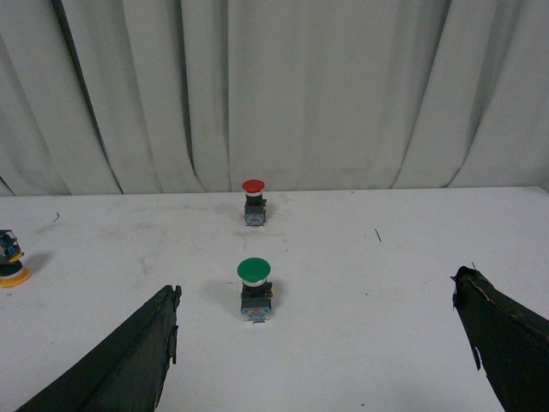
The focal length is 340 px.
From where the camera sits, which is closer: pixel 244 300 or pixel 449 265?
pixel 244 300

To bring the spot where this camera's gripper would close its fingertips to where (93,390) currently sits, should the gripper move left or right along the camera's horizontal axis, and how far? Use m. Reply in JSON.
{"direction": "left", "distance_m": 0.042}

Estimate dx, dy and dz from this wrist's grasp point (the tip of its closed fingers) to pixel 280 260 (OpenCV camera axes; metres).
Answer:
(0.001, 0.055, 0.425)

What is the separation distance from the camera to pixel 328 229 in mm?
593

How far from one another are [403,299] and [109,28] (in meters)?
0.595

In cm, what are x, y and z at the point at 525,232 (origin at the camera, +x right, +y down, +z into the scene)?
(42.5, 3.7, 57.4)

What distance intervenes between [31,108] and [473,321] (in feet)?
2.424

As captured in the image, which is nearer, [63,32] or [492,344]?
[492,344]

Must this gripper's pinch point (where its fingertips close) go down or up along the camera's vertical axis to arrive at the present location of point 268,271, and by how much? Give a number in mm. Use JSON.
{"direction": "down", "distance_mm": 48}

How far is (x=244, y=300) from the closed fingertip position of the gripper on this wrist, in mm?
319

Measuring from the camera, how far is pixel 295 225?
23.84 inches

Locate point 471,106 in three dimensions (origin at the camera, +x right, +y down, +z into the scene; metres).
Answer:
(0.347, -0.184, 0.598)

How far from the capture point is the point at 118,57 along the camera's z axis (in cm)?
55.8

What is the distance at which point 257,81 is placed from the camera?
0.576 m

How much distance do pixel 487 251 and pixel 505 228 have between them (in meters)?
0.090

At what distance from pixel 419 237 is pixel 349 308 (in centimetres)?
21.1

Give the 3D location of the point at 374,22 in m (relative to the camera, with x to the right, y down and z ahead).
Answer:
(0.154, -0.290, 0.524)

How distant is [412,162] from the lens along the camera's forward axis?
66.7cm

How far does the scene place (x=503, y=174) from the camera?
688 mm

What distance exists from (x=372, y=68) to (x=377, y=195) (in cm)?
24.8

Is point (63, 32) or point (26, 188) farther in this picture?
point (26, 188)

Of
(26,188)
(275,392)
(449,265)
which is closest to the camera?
(275,392)

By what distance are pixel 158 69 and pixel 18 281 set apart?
0.387m

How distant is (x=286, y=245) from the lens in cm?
55.7

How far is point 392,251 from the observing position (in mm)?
539

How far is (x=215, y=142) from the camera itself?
0.642 meters

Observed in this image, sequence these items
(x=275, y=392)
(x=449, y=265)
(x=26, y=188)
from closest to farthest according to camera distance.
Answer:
(x=275, y=392)
(x=449, y=265)
(x=26, y=188)
